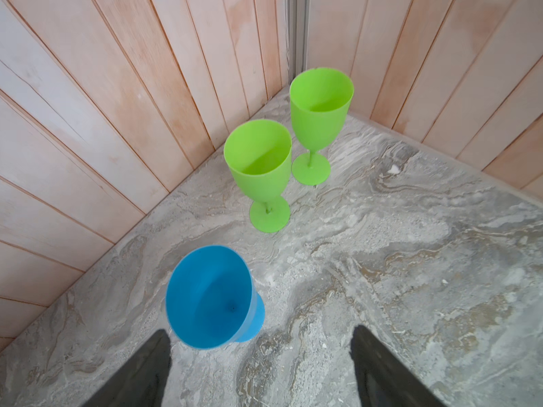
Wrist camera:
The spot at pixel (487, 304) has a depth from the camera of 0.331 m.
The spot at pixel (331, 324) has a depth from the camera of 0.330 m.
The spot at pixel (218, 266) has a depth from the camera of 0.246 m.
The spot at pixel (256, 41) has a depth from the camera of 0.473 m.
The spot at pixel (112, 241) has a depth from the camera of 0.434 m.
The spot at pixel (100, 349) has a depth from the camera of 0.335 m.
